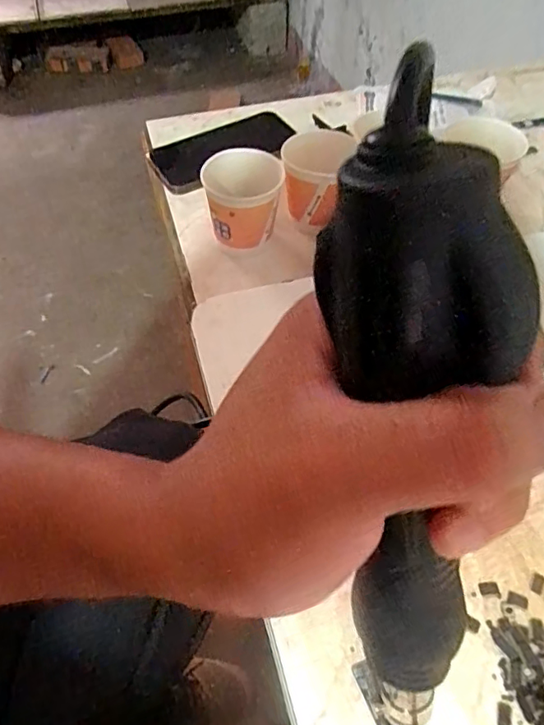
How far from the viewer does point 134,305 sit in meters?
1.343

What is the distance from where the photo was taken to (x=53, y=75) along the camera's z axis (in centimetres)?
186.8

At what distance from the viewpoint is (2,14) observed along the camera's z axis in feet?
5.665

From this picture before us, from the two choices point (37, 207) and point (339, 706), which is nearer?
point (339, 706)

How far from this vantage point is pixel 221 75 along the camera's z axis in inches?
83.76

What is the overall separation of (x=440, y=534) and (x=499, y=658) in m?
0.191

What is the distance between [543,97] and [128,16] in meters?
1.687

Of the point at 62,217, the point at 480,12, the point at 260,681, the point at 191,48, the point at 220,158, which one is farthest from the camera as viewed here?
the point at 191,48

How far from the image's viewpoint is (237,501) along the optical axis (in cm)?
14.5

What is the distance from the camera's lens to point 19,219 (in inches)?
60.58

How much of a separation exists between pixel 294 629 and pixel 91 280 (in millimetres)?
1273

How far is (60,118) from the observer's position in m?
1.772

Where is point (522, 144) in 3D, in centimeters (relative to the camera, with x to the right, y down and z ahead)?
(21.4, -18.9, 47.3)

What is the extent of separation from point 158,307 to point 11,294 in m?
0.394

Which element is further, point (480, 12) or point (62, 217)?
point (62, 217)

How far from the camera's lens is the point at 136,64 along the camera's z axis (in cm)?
196.3

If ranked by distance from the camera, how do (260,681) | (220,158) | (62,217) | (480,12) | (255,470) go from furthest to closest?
(62,217) → (480,12) → (260,681) → (220,158) → (255,470)

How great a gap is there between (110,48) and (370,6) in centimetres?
100.6

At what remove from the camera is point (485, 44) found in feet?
3.508

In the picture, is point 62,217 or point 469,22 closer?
point 469,22

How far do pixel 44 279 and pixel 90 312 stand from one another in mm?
184

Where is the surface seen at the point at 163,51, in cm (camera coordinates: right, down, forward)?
(-41.9, -119.7, 200.4)

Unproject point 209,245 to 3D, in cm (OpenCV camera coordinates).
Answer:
(-5.8, -10.8, 49.2)
